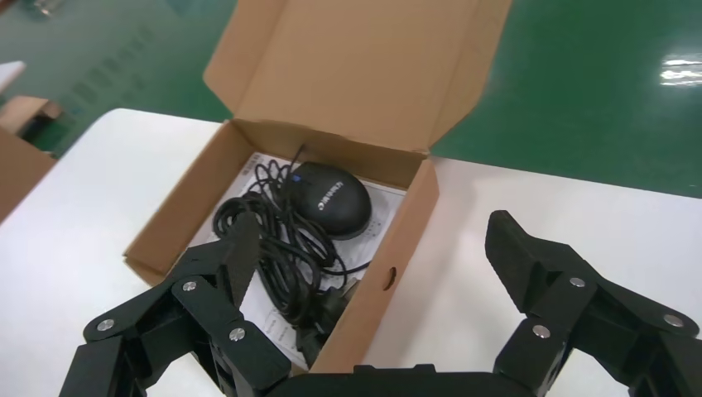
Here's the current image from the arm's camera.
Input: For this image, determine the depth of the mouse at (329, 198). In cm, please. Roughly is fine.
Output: 28
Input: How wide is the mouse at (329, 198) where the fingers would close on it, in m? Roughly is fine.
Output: 0.05
